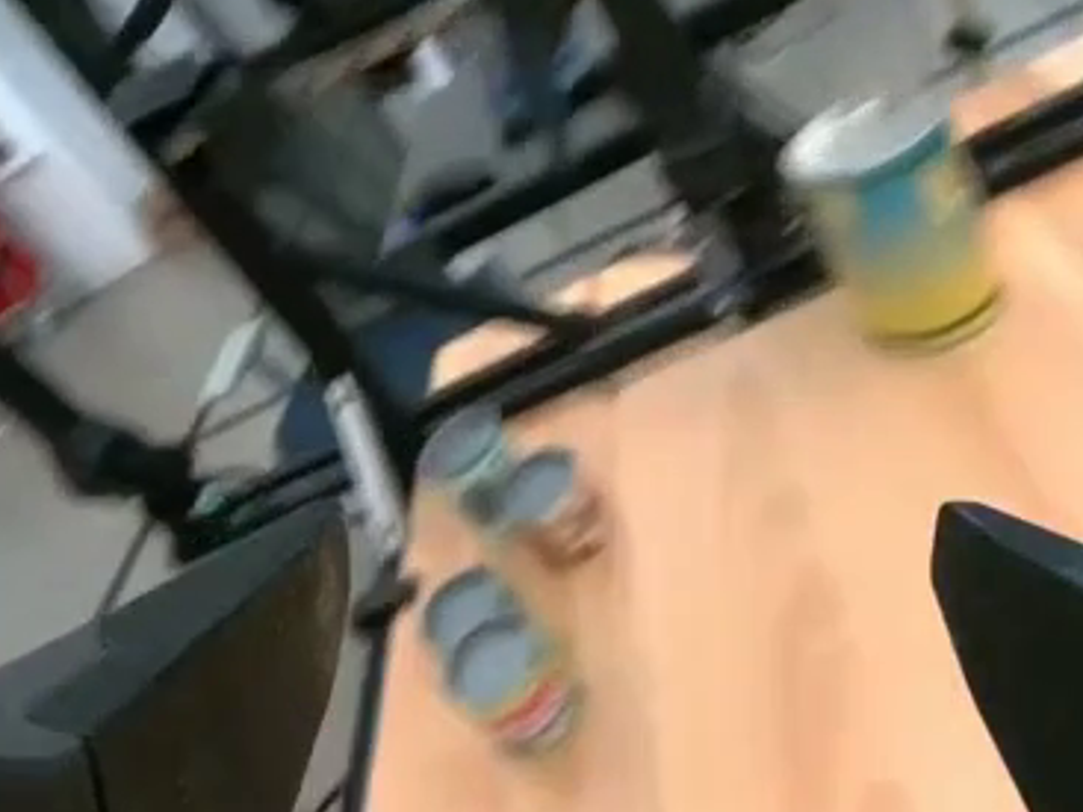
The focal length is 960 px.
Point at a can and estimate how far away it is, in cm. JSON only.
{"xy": [877, 169], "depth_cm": 37.1}
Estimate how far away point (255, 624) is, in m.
0.080
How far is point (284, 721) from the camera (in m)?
0.088
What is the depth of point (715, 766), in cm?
31.9
